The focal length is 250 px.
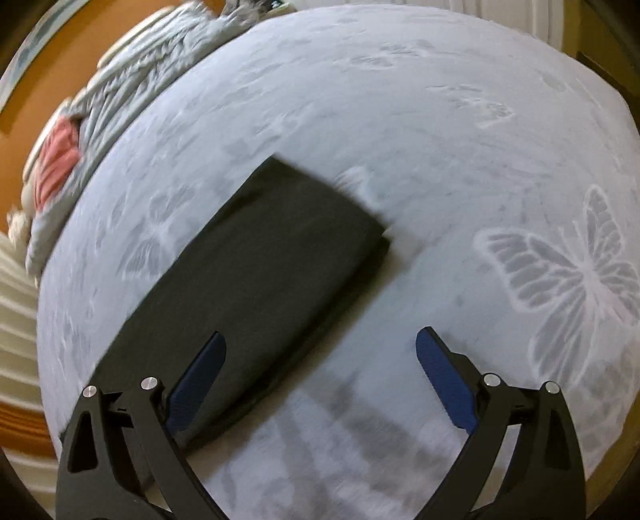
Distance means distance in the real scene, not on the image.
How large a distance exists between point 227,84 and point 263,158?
273mm

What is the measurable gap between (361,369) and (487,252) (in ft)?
0.293

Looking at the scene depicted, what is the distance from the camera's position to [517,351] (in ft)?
0.284

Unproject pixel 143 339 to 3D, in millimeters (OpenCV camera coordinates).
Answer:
(-141, 61, 152)

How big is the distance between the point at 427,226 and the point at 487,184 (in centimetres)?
5.4

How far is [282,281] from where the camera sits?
0.437 ft

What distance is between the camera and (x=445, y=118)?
14.8 cm

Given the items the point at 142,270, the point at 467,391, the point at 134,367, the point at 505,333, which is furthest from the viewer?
the point at 142,270

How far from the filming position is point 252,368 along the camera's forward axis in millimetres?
118

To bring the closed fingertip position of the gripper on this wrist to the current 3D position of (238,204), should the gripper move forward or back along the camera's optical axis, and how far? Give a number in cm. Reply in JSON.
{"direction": "forward", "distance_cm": 3.9}

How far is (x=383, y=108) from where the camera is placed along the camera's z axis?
17.0cm

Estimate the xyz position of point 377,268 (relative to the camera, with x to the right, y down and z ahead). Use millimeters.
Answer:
(30, 3, 126)

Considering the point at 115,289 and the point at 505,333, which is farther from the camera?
the point at 115,289

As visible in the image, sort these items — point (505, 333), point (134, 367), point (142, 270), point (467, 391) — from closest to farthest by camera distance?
point (467, 391)
point (505, 333)
point (134, 367)
point (142, 270)

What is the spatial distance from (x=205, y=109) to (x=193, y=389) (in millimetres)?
379

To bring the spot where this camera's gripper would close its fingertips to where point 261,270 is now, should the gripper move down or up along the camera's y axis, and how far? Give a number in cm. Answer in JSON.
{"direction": "up", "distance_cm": 3.2}

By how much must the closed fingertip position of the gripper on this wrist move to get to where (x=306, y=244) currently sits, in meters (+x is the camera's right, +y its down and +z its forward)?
(-0.009, -0.047, 0.008)

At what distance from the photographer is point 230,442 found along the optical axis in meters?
0.113

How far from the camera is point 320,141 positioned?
176 millimetres

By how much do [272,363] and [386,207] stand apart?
107 mm

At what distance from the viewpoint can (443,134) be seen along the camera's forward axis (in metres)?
0.143

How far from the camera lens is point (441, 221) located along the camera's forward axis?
12.3cm

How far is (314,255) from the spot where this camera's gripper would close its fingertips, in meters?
0.041

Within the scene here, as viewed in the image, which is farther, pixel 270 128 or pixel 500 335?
pixel 270 128

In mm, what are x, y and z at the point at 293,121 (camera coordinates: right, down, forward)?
(-24, -130, 198)

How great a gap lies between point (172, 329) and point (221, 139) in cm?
19.9

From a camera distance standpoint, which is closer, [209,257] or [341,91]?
[209,257]
